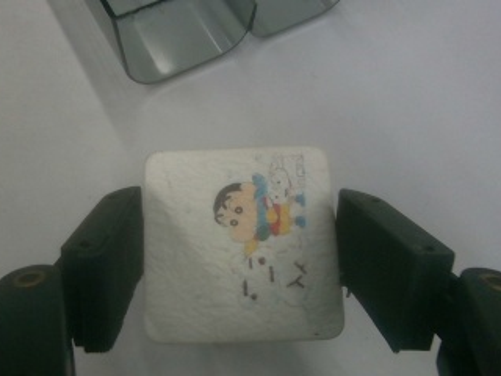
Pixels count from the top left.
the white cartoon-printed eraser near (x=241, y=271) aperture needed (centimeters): 5.0
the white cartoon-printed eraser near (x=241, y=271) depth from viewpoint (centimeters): 8.7
